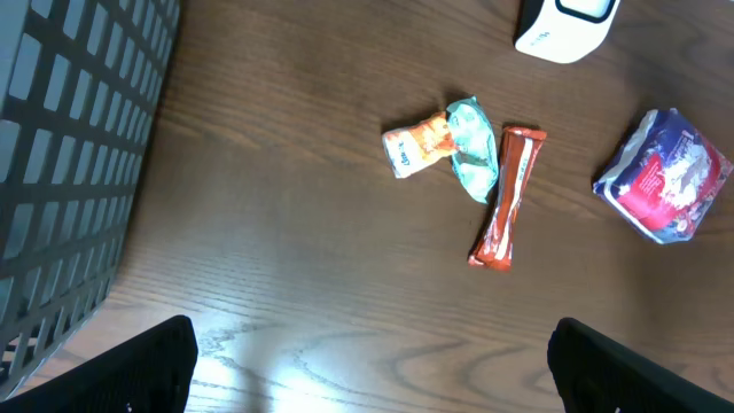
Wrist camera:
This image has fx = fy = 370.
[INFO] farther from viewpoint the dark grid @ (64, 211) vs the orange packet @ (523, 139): orange packet
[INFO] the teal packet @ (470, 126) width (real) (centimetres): 4.2
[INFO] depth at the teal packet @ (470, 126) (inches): 15.7
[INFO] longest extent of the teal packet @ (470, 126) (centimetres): 11.3
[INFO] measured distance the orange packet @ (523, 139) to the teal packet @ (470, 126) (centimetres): 8.9
